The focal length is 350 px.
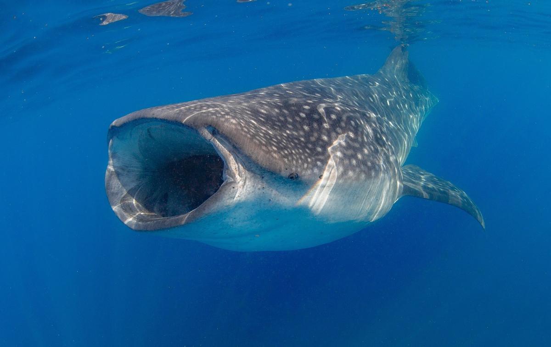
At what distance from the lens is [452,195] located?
595cm

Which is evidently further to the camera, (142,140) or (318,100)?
(318,100)

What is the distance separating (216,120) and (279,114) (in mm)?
901

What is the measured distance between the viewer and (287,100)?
351cm

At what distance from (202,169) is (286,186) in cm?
157

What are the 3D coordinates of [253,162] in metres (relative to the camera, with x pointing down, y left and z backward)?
(-0.07, 0.14, -2.24)

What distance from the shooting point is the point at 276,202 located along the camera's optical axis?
256 cm

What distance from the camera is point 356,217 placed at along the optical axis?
3863 millimetres

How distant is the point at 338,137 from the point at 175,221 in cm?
180

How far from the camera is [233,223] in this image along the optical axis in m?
2.46

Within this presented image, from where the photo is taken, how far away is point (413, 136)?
25.2ft

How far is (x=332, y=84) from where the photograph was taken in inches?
220

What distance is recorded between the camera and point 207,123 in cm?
226

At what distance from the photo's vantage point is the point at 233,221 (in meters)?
2.45

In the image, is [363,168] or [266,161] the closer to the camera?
[266,161]

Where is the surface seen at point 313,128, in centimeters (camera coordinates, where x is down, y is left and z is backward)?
(-41, -35, -318)

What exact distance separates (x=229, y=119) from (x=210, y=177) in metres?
1.61

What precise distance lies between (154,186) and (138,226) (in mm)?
737

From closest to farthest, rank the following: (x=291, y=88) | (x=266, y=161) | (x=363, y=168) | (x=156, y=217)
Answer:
(x=266, y=161), (x=156, y=217), (x=363, y=168), (x=291, y=88)

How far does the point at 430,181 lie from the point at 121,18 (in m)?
13.8

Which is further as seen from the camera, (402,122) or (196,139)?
(402,122)

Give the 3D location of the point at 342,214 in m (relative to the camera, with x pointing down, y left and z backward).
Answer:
(0.41, -0.67, -3.51)

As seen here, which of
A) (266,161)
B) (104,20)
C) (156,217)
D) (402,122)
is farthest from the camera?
(104,20)
